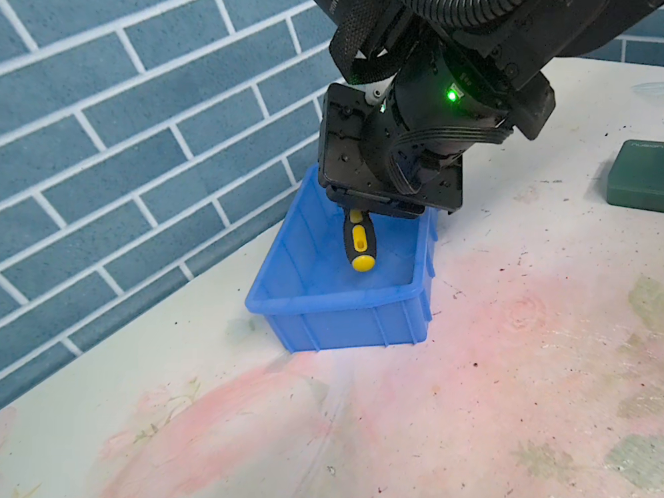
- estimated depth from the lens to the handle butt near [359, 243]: 13.2 inches
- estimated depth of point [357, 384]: 13.1 inches
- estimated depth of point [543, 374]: 11.0 inches
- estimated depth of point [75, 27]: 16.4 inches
